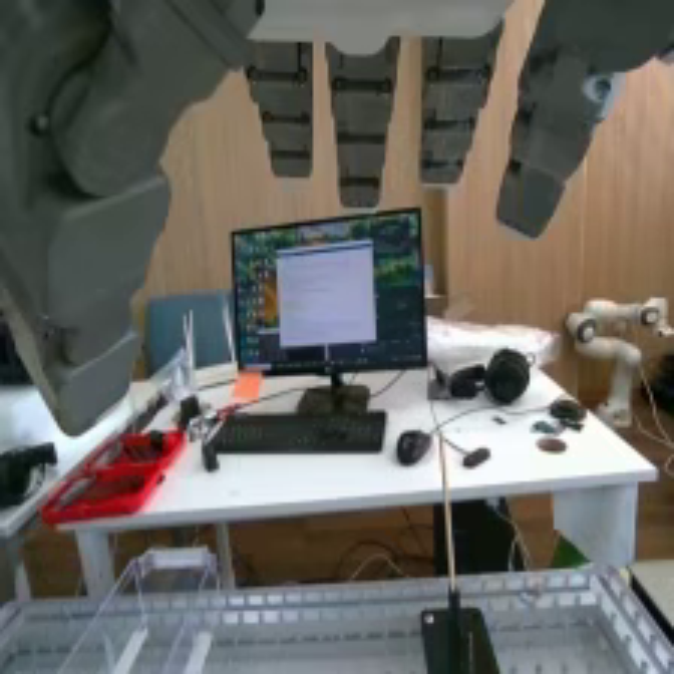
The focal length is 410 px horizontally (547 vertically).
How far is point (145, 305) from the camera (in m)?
2.949
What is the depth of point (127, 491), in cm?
87.7
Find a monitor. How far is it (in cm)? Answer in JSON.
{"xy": [338, 296], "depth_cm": 114.1}
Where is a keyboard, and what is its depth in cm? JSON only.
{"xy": [242, 434], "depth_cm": 105.6}
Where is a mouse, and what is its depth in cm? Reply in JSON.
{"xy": [413, 446], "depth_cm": 88.6}
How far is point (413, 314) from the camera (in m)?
1.105
